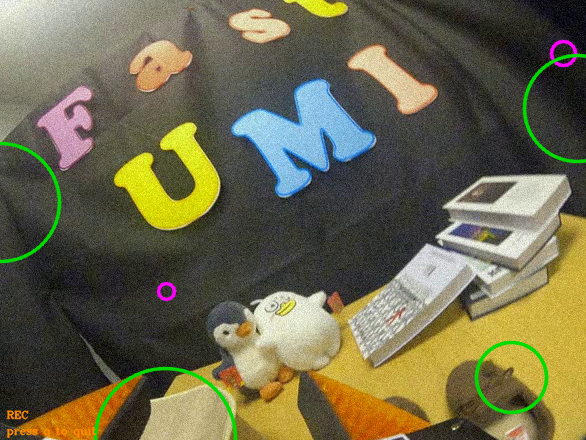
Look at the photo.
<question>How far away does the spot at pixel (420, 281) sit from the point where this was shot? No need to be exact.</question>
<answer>approx. 529 mm</answer>
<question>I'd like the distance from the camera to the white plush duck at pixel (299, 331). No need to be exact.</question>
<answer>approx. 528 mm</answer>
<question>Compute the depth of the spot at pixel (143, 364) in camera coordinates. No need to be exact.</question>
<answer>approx. 856 mm</answer>
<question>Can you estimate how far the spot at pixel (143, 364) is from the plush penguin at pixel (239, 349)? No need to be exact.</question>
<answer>approx. 626 mm</answer>
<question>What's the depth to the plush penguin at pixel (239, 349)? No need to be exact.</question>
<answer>approx. 517 mm</answer>
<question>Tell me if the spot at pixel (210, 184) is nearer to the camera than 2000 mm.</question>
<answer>yes</answer>
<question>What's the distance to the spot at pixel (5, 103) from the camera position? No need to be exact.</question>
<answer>approx. 1632 mm</answer>
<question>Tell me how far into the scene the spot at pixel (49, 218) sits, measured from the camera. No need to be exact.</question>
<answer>approx. 841 mm</answer>
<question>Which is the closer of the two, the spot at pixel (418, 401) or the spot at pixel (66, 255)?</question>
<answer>the spot at pixel (418, 401)</answer>
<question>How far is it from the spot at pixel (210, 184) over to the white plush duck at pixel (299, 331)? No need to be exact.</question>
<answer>approx. 567 mm</answer>
